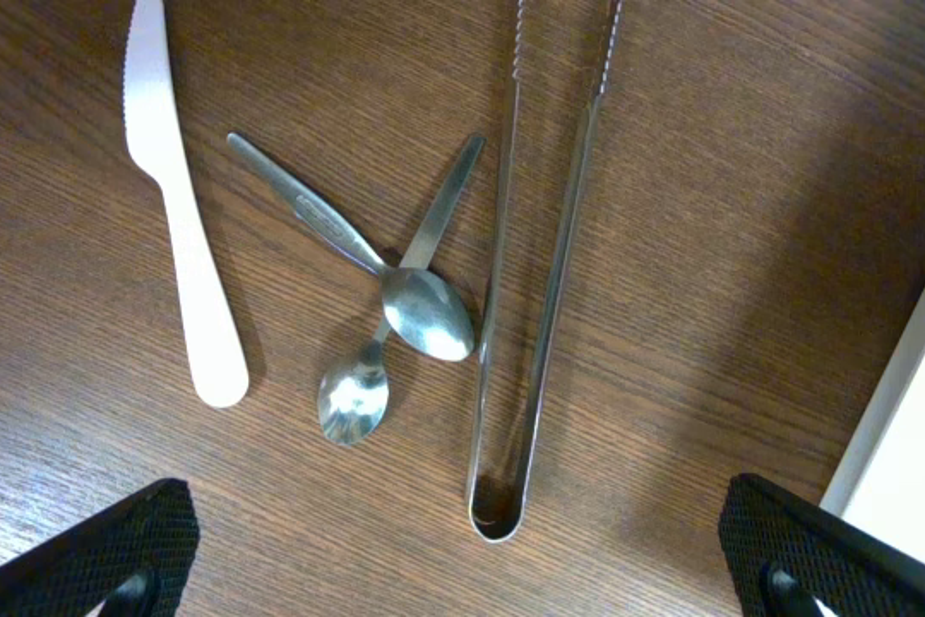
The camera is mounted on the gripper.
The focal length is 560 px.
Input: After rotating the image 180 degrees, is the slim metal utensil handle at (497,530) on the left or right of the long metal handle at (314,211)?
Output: left
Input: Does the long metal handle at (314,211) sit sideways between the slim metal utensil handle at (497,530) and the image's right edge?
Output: no
